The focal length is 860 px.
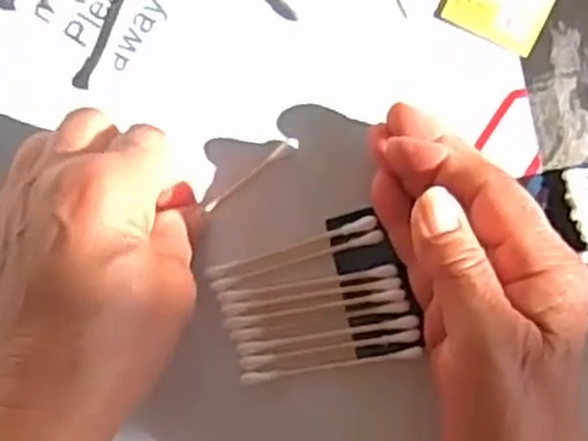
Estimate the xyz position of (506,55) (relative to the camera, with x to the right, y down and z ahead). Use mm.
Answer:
(88, -68, 351)

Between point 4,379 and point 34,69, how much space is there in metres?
0.15

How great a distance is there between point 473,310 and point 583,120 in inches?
4.66

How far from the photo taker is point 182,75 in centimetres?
36.5

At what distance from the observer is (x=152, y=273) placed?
29.0 centimetres

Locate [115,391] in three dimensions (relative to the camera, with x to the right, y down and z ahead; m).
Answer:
(-0.056, 0.055, 0.279)

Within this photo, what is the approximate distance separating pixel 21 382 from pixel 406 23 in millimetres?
204

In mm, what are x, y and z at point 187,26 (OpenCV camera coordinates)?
(-43, -81, 367)

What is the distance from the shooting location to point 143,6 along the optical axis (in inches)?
14.54

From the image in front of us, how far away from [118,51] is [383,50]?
0.11 meters

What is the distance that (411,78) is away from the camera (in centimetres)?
35.5

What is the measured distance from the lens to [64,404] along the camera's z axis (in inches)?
10.46

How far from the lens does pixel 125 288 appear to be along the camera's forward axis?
281mm

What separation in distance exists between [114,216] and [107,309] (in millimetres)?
31

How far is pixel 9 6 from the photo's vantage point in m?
0.37

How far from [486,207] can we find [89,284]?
135 millimetres

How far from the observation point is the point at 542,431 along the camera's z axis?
0.27 metres

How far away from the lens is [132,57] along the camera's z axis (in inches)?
14.49
